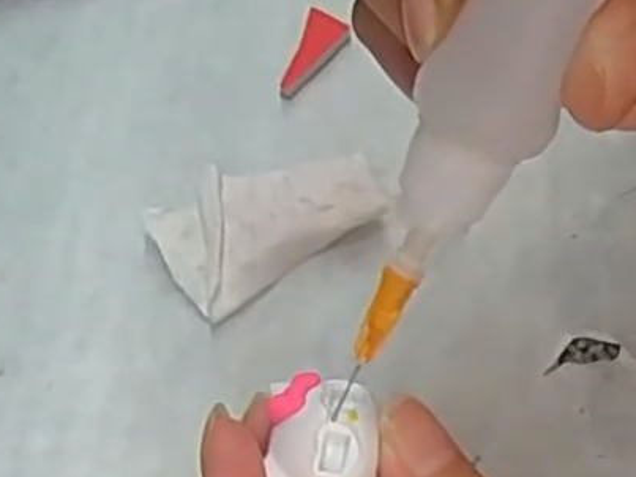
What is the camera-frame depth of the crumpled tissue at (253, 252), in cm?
29.0
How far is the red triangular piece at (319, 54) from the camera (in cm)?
32.6
